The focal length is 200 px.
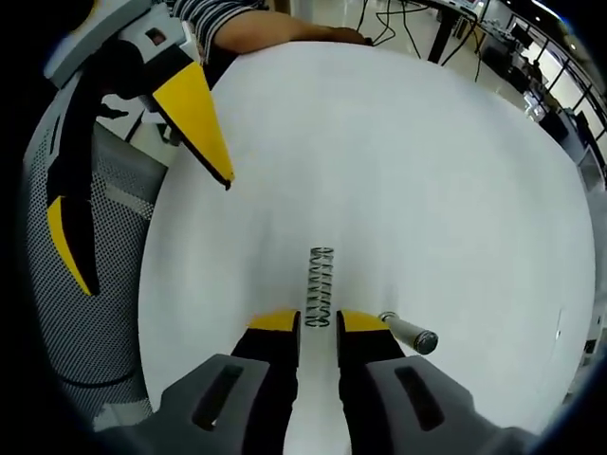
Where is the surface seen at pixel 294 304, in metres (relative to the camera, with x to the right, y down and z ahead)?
(-0.010, 0.052, 0.127)

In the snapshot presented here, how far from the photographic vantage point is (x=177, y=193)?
15.8 centimetres

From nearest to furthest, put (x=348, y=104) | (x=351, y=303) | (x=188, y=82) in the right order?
1. (x=188, y=82)
2. (x=351, y=303)
3. (x=348, y=104)

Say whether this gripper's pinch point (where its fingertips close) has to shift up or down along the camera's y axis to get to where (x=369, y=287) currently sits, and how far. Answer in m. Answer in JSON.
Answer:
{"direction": "up", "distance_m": 0.020}

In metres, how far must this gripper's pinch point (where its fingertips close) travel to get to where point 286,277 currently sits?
0.04

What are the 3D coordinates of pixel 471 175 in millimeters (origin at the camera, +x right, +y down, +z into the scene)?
(168, -53, 154)

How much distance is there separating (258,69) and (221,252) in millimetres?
255

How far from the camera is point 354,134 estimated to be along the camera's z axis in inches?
6.62

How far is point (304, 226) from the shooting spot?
0.14 m

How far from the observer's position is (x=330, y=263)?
13.4cm

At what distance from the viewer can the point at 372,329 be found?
0.08 m

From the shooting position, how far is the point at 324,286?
128 mm

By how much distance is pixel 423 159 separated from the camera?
159mm

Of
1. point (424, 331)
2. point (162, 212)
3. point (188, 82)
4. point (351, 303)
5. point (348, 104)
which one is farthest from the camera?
point (348, 104)

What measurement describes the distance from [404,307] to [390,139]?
0.15m

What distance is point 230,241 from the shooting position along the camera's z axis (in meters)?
0.14

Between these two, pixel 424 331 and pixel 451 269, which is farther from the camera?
pixel 451 269

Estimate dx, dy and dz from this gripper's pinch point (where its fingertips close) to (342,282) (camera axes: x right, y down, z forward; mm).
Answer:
(18, -24, 5)

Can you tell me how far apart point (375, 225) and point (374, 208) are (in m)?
0.01

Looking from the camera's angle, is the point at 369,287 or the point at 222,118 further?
the point at 222,118

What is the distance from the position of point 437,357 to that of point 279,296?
13.4 centimetres

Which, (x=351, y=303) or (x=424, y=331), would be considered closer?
(x=424, y=331)

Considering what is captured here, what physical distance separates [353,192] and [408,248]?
6.0 cm

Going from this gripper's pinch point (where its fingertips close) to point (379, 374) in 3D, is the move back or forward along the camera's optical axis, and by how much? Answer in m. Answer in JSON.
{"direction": "back", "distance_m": 0.078}

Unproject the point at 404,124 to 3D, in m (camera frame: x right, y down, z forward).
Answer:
(0.098, -0.106, 0.173)

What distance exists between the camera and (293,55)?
0.22m

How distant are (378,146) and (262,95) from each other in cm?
14.5
